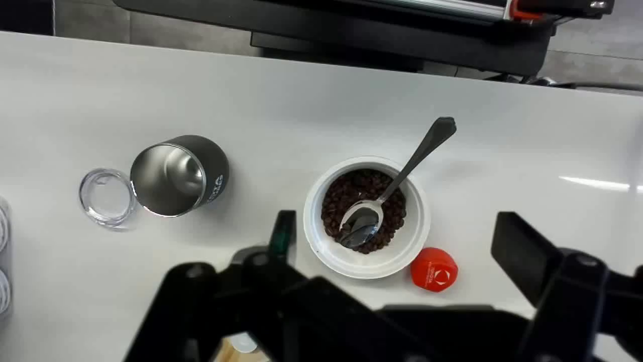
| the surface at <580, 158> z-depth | 47.7 cm |
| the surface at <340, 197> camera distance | 48.1 cm |
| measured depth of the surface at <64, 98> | 48.7 cm |
